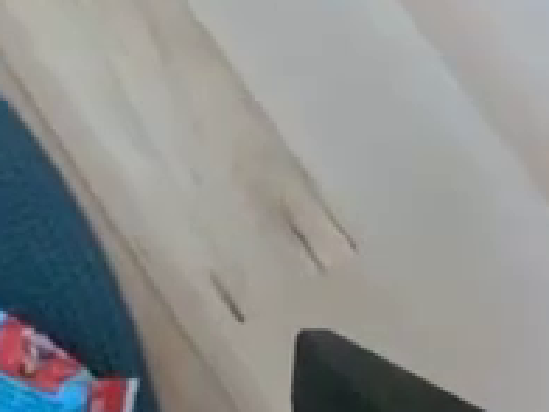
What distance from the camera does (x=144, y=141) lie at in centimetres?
26.0

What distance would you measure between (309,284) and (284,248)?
0.039 ft

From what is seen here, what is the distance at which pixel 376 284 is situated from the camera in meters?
0.25

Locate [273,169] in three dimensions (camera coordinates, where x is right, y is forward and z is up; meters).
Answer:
(-0.002, 0.255, 0.010)

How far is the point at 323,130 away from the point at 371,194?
21 millimetres

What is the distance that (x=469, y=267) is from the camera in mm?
248

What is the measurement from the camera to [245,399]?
260mm

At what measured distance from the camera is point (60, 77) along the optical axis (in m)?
0.26

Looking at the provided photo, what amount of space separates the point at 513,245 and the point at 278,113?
6.7 cm

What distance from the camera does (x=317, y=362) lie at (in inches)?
4.00

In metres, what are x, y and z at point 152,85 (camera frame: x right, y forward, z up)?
(-0.035, 0.259, 0.034)

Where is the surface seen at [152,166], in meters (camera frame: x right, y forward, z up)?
(-0.035, 0.261, 0.011)

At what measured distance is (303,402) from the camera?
0.347 feet

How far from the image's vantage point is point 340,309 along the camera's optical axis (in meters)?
0.25

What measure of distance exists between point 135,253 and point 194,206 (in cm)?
2.3

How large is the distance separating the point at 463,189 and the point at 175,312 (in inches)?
3.30

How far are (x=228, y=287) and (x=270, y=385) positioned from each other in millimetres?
29

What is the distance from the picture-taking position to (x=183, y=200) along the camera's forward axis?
26.0cm
